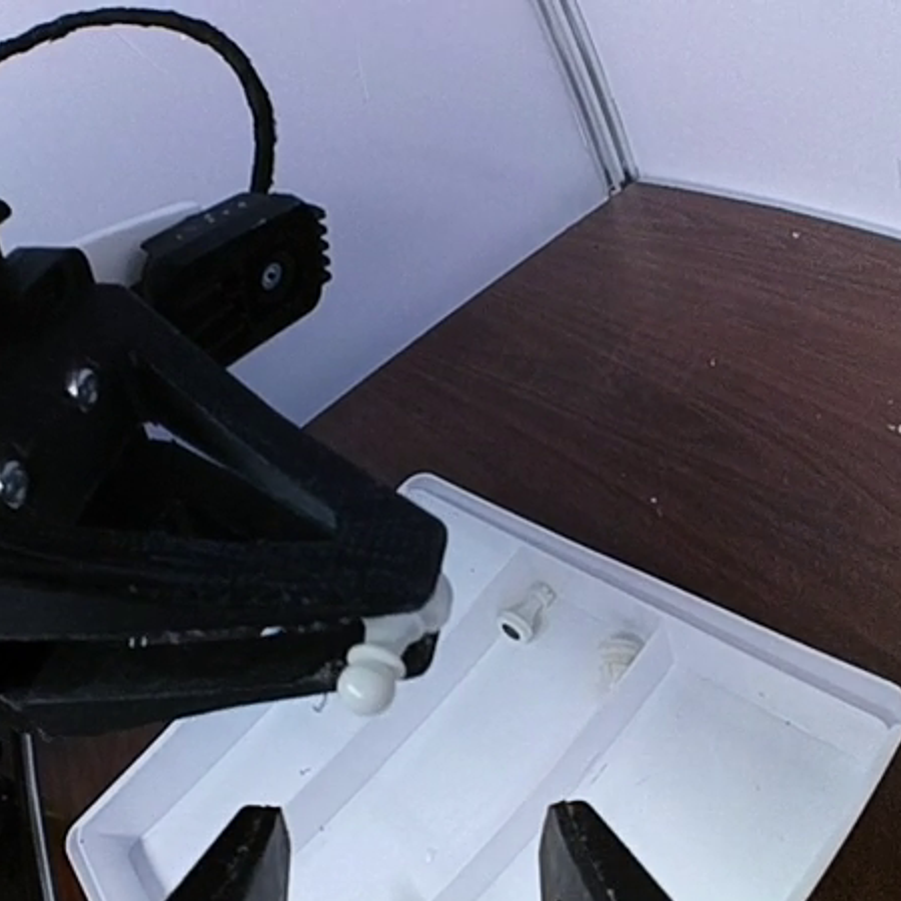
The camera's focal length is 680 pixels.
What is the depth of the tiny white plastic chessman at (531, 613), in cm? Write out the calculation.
Physical size ≈ 3.1 cm
Opposite edges: (503, 637), (554, 595)
Size in pixels = √((554 - 503)² + (637 - 595)²) = 66 px
Depth = focal length · physical size / size in pixels = 680 · 3.1 / 66 = 31.9 cm
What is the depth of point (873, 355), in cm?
32.5
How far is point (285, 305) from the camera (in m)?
0.178
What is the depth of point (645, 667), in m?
0.252
